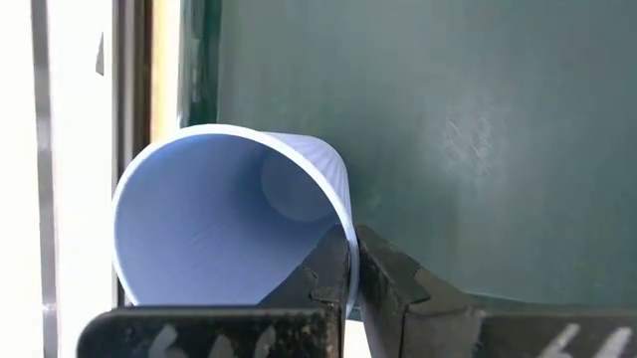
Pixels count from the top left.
- Of the point at (137,168) and the point at (527,173), is the latter farther from the camera? Reply YES or NO.
= YES.
- Now find how far the point at (498,267) is from the point at (239,212). I need it in inches. Roughly is fine.
= 6
- how far away is the point at (603,236) from the camera in this shot
I need it in inches. Roughly is fine.
= 7
- Give me the depth of the point at (239,212). I need it in inches. Roughly is fine.
= 7
- How much distance separates the camera from the point at (498,267), in inches? Roughly is fine.
= 8
- Estimate how far from the lens the point at (535,57) is. I need it in inches. Roughly is fine.
= 8
- What's the length of the vector from the point at (535,57) to the point at (481,141), in inches? Roughly is fine.
= 2
- How far into the scene is the point at (481,141), counting from the camera, in inches? Roughly is fine.
= 8
